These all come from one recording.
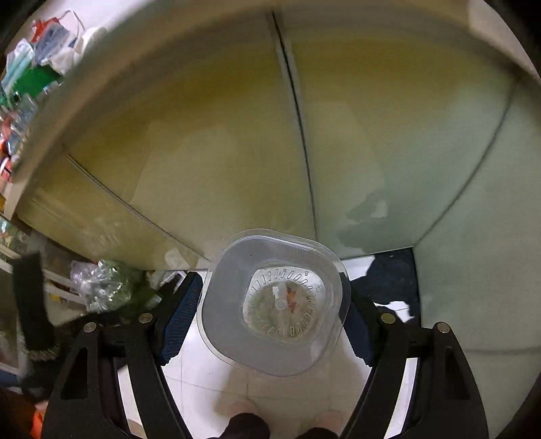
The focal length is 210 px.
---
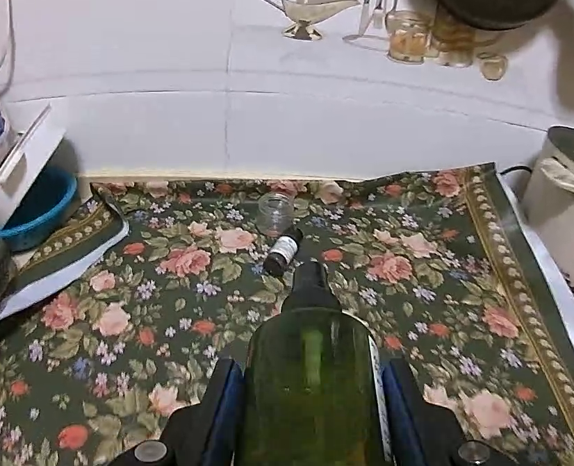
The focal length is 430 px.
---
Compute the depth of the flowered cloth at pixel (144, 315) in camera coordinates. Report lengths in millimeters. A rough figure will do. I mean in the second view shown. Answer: 417 millimeters
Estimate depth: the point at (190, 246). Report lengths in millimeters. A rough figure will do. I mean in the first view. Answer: 470 millimeters
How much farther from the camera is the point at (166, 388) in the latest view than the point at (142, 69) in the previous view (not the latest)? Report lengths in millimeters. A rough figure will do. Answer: 242 millimeters
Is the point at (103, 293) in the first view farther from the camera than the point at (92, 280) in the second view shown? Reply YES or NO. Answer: YES
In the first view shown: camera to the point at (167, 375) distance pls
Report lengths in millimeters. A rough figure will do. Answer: 593 millimeters
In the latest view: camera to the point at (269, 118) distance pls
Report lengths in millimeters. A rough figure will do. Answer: 556 millimeters
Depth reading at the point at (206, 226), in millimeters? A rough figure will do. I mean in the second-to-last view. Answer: 374 millimeters
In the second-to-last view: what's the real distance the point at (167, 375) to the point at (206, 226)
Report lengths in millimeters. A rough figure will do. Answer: 702 millimeters
